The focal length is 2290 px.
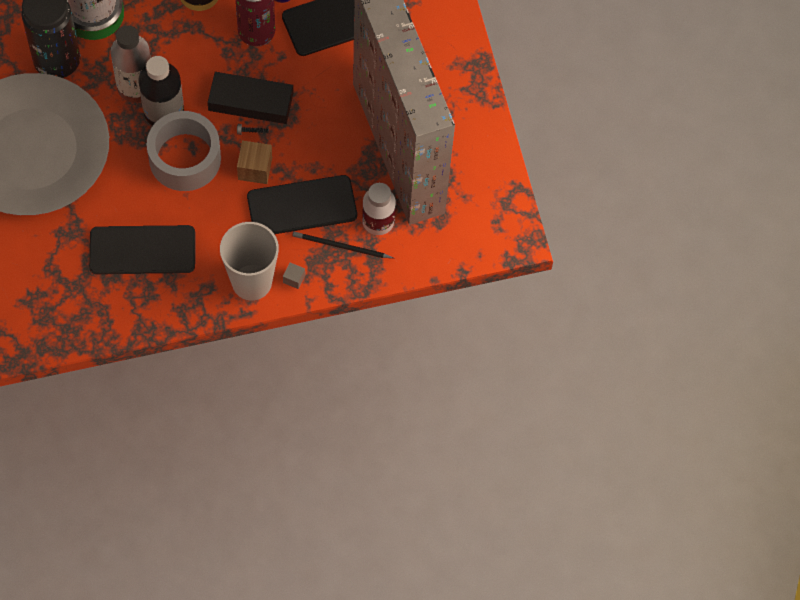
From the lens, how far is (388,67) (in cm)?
291.4

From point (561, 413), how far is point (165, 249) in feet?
3.23

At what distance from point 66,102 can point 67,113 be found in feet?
0.05

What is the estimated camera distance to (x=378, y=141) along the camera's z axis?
3.15 metres

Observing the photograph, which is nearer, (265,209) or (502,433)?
(265,209)

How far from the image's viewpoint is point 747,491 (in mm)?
3798

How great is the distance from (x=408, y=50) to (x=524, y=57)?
47.19 inches

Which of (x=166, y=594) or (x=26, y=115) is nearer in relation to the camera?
(x=26, y=115)

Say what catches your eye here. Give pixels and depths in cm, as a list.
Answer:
- cube (254,162): 311.2 cm
- box (250,97): 316.5 cm

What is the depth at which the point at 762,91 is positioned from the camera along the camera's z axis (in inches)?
160.86

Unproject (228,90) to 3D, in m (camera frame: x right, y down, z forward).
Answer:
(-0.237, -0.290, 3.168)

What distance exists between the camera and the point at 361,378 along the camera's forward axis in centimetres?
385.5

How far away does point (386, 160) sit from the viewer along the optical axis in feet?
10.30

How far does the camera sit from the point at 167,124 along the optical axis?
3.13 m

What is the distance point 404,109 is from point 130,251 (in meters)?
0.45

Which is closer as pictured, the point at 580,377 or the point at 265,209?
the point at 265,209

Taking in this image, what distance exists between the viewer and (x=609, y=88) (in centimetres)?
407.9

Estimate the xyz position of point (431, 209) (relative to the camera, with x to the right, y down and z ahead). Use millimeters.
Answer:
(43, -123, 3105)
